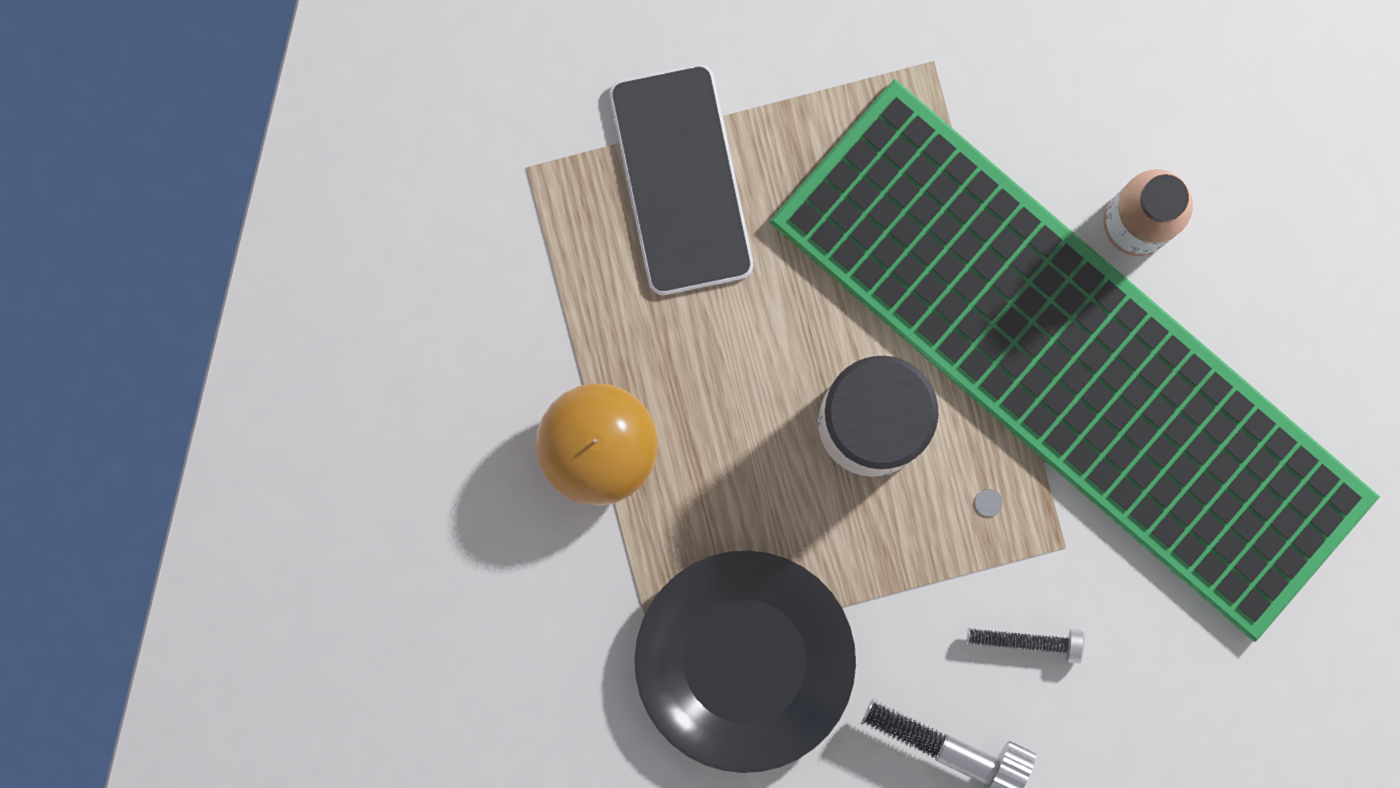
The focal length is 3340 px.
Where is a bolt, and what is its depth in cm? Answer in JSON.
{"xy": [955, 750], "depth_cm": 222.1}
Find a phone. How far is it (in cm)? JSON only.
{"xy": [681, 179], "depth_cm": 227.1}
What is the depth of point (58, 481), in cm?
309.4
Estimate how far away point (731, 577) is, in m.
2.247
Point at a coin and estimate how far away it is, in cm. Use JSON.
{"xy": [988, 502], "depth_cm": 226.3}
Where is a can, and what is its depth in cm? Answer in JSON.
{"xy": [878, 416], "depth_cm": 215.8}
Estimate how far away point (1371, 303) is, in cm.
227.7
